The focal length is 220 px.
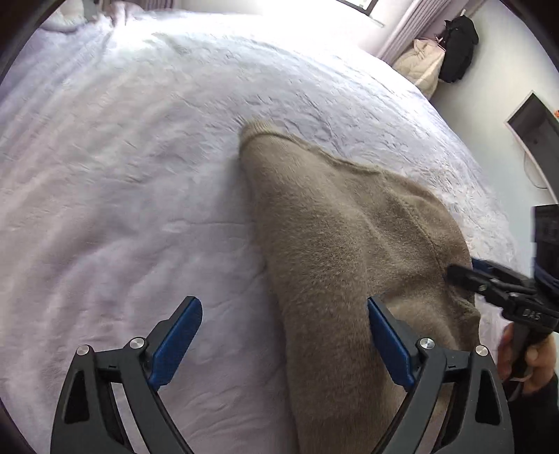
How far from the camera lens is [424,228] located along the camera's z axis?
0.565ft

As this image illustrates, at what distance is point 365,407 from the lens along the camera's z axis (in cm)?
8.3

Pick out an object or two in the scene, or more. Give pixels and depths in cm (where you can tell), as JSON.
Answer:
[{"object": "lavender bedspread", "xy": [122, 174], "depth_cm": 16.1}, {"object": "fuzzy tan knit garment", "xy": [335, 245], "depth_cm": 12.6}, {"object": "black bag", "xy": [457, 45]}, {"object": "beige jacket", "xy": [423, 66]}]

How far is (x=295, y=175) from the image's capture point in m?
0.154

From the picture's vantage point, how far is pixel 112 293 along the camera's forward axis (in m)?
0.120

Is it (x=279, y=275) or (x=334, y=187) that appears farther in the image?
(x=334, y=187)

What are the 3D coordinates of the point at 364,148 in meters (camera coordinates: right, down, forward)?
(0.125, -0.134, 0.285)

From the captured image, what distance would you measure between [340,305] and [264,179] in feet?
0.335

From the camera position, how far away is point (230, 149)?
0.685ft

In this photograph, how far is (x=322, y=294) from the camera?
0.370ft

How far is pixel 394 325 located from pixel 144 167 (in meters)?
0.231

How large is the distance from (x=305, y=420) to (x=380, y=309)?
7.9 cm

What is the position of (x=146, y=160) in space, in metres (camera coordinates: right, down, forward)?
(-0.133, -0.078, 0.176)

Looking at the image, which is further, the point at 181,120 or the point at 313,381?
the point at 181,120

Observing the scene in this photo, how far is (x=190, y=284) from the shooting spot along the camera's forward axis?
144 mm

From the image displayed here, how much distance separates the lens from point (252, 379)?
12.2 cm

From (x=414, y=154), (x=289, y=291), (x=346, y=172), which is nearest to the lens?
(x=289, y=291)

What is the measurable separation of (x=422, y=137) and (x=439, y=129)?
298 mm
